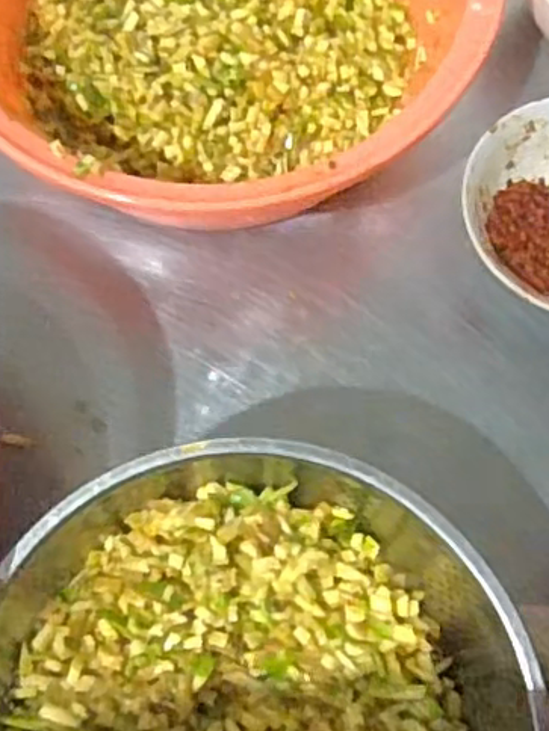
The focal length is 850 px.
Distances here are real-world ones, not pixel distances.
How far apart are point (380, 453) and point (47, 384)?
21.2 cm

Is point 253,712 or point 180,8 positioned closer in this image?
point 253,712

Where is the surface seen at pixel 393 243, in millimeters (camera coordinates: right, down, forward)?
(78, -81, 562)

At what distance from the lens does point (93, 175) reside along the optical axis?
437 mm

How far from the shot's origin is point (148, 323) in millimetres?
537

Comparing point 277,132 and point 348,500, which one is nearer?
point 348,500

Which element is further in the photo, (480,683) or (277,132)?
(277,132)

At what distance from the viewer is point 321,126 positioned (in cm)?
55.3

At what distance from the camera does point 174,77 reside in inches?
21.33

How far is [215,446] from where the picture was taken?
398 mm

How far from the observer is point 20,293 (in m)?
0.538

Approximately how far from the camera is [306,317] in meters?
0.550

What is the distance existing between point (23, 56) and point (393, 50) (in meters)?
0.247

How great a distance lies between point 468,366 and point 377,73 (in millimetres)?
203

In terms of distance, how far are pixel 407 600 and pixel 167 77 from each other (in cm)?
35.0

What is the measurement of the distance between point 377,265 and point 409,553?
0.650 ft

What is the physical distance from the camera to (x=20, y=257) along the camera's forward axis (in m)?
0.539

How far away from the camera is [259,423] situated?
20.89 inches

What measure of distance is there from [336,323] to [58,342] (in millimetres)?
179

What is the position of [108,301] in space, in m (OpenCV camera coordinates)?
(-0.107, -0.042, 0.539)

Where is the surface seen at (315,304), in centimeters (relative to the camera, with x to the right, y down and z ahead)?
(2.6, -4.0, 55.3)
